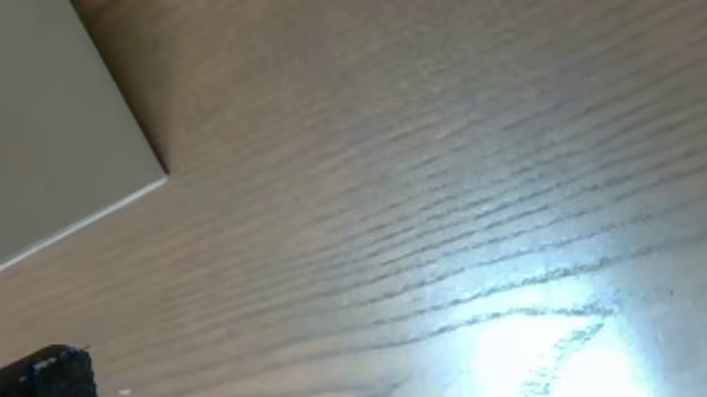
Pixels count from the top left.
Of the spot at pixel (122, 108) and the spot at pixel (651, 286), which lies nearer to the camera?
The spot at pixel (651, 286)
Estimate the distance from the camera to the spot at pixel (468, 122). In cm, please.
25.5 cm
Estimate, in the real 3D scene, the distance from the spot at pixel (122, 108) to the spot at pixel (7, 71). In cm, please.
4.9 cm
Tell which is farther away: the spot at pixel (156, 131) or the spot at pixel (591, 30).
The spot at pixel (156, 131)
